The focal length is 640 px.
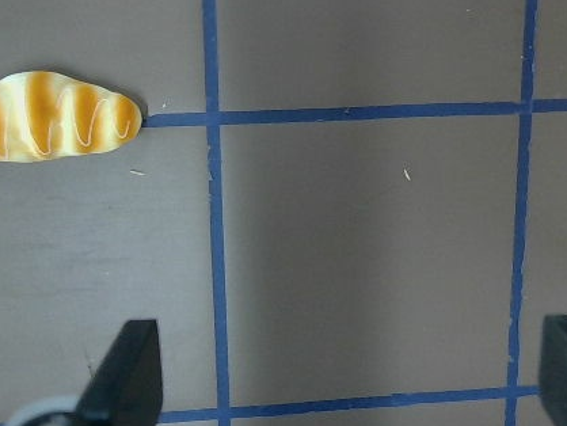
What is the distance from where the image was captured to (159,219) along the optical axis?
490mm

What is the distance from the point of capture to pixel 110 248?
494 mm

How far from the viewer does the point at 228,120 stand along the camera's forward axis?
476 mm

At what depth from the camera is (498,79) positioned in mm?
478

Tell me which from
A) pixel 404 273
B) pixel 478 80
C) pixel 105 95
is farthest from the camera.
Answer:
pixel 404 273

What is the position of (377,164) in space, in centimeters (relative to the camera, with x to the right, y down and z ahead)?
(7.3, -3.7, 48.9)

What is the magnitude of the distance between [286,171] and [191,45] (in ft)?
0.39

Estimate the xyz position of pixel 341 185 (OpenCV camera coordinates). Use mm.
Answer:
(45, -22, 492)

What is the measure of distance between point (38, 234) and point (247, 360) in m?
0.19

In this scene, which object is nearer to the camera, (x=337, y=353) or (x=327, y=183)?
(x=327, y=183)

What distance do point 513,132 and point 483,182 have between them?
0.04 metres

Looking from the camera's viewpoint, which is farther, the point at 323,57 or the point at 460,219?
the point at 460,219

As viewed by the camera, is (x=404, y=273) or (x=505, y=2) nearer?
(x=505, y=2)

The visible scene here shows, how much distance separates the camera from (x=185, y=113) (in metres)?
0.47

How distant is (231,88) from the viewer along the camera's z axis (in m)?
0.47

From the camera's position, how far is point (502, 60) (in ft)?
1.56

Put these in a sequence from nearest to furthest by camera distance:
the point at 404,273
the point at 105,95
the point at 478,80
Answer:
the point at 105,95 < the point at 478,80 < the point at 404,273

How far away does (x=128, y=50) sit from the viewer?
1.510 feet

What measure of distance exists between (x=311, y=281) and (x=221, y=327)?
8.0 cm

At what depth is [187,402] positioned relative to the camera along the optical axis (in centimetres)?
52.6

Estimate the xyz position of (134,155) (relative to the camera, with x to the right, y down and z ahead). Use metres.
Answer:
(-0.111, -0.043, 0.478)

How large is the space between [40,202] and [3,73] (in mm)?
97

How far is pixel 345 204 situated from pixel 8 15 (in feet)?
0.92
